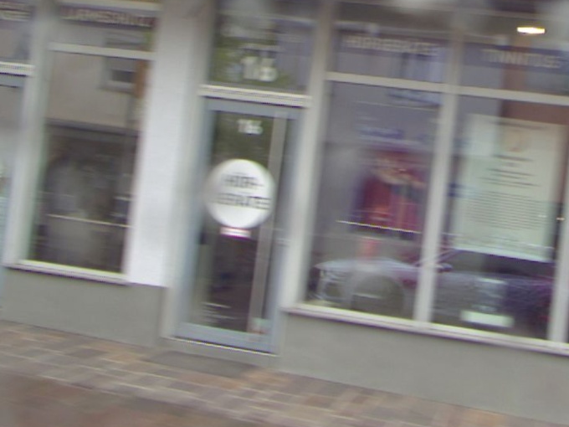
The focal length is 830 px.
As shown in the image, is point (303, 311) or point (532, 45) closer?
point (303, 311)

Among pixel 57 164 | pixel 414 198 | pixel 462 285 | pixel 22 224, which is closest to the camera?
pixel 414 198

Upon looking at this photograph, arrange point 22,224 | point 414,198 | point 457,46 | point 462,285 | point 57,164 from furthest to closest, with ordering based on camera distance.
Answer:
1. point 57,164
2. point 462,285
3. point 22,224
4. point 414,198
5. point 457,46

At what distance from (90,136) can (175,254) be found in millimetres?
8559

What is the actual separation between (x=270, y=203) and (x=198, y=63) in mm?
1421

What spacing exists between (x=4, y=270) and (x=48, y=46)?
2065mm

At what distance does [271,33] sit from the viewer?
7602 mm

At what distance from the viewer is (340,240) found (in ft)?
36.3

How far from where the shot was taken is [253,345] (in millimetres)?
7445

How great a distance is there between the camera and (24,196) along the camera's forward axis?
8171mm

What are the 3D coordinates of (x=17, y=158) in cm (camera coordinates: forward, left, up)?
(827, 249, 50)

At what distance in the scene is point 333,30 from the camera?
738 centimetres

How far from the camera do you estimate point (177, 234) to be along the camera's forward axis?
7.74m

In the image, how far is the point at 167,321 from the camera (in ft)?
25.3

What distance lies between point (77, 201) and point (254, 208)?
8.84 m

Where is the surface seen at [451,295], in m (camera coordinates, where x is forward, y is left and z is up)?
(10.58, -2.19, -1.03)

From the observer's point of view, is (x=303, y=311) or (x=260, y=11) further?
(x=260, y=11)

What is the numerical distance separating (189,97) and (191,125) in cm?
25

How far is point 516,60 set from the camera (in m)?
6.86

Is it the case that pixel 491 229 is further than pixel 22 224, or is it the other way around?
pixel 22 224

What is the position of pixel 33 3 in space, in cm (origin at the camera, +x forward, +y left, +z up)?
(952, 269, 220)

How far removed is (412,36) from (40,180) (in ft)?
13.1

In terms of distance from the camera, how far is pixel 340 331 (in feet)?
23.5
